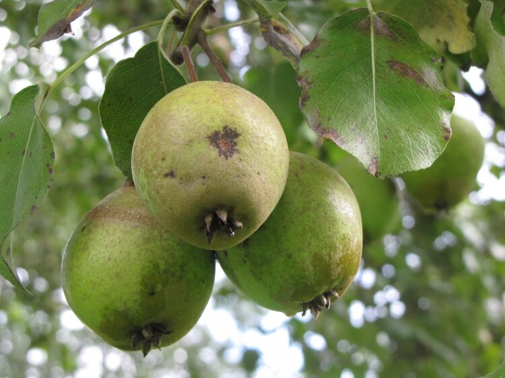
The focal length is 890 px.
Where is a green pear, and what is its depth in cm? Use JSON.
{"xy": [134, 276], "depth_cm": 33.0}
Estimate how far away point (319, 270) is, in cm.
33.1
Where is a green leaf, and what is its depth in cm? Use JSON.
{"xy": [376, 91], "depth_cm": 32.3}
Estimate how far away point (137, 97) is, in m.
0.364
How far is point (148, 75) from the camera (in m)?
0.367
